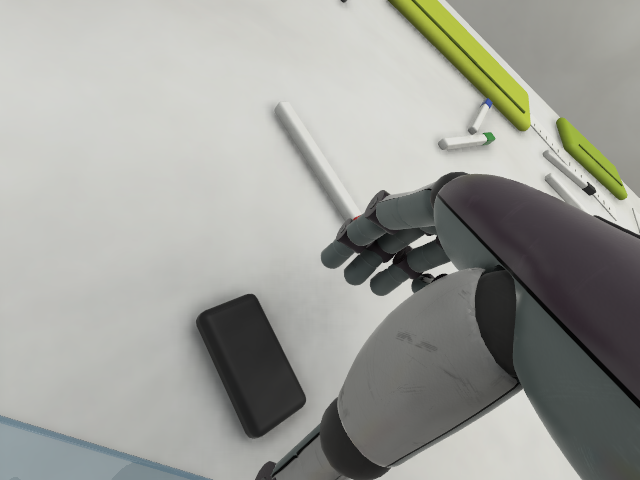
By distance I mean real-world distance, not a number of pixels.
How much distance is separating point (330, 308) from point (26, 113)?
20.5 centimetres

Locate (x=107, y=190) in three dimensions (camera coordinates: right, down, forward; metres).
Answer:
(-0.116, -0.027, 0.211)

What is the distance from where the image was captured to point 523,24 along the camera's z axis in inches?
47.90

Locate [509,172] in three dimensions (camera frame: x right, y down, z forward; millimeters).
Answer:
(271, -96, 554)

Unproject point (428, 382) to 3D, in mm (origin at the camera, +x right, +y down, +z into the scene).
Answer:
(23, 30, 81)

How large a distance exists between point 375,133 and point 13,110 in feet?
0.966

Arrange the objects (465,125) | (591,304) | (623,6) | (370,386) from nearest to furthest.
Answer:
1. (591,304)
2. (370,386)
3. (465,125)
4. (623,6)

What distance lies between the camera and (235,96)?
11.99 inches

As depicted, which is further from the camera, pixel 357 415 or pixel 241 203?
pixel 241 203

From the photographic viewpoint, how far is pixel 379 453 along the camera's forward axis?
0.094 m

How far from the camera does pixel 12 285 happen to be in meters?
0.168

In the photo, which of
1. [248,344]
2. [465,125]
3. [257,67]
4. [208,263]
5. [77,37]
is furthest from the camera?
[465,125]

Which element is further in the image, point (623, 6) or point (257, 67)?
point (623, 6)

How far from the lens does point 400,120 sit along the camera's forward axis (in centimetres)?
44.1

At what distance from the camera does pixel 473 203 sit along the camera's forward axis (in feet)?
0.332

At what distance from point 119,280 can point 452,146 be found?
40.1cm

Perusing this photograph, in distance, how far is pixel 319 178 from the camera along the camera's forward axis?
0.309 metres

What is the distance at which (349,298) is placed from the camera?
273mm

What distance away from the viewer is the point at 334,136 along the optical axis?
0.354m

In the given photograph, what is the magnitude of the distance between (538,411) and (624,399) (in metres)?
0.017

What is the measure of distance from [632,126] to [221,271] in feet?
5.301

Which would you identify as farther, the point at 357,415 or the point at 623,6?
the point at 623,6

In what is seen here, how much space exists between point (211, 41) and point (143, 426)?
28.7 centimetres
